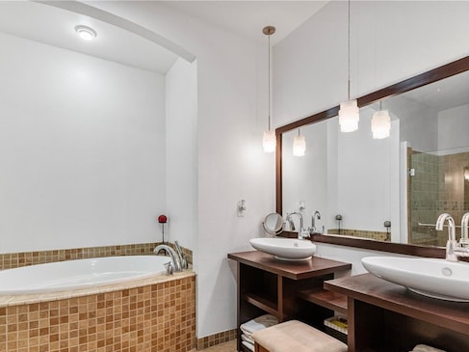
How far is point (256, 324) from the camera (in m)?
2.312
